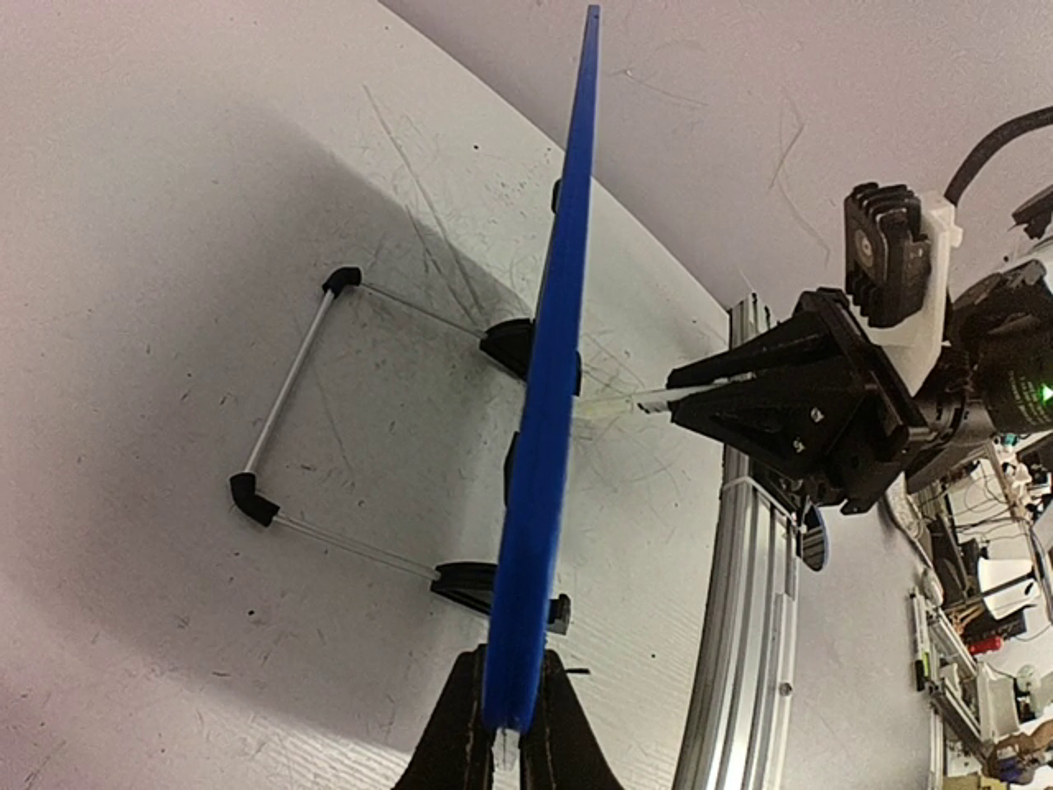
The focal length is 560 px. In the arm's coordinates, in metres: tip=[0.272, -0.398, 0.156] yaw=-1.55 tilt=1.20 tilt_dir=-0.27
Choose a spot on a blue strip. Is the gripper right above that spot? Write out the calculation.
Blue strip: pixel (532, 517)
Spot straight below the gripper: (296, 701)
Error right in the picture ≈ -0.028 m (measured parallel to the ground, though from here the point appears right of the landing spot)
Error up in the picture ≈ 0.009 m
Picture right, in the arm's axes = (cos(yaw), sin(yaw)) = (cos(-1.55), sin(-1.55)) = (0.021, -1.000)
Picture up, in the arm's axes = (-sin(yaw), cos(yaw)) = (1.000, 0.021)
Move = error right * picture right + error up * picture up = -0.028 * (0.021, -1.000) + 0.009 * (1.000, 0.021) = (0.008, 0.028) m
Target = tip + move = (0.272, -0.398) + (0.008, 0.028) = (0.280, -0.370) m
Length of the move = sqrt(0.008^2 + 0.028^2) = 0.029 m
Lined up (within 0.02 m)? 0.029 >= 0.02, so no
